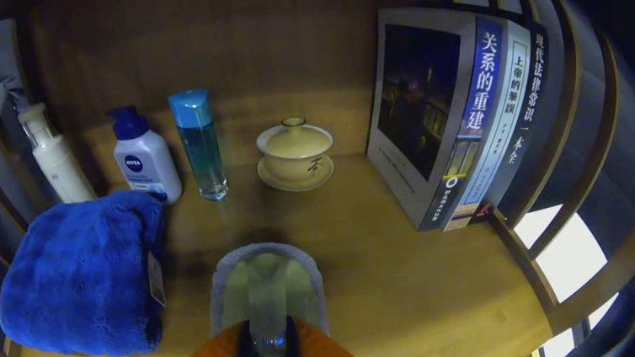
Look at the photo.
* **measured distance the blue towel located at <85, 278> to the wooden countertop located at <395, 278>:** 27.4 cm
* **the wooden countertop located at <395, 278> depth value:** 23.9 cm
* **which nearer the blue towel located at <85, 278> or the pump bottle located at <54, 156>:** the blue towel
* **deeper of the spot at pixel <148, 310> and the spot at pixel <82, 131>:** the spot at pixel <82, 131>
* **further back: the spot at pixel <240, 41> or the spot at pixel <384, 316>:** the spot at pixel <240, 41>
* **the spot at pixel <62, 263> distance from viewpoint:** 15.2 cm
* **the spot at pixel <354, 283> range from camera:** 23.4 cm
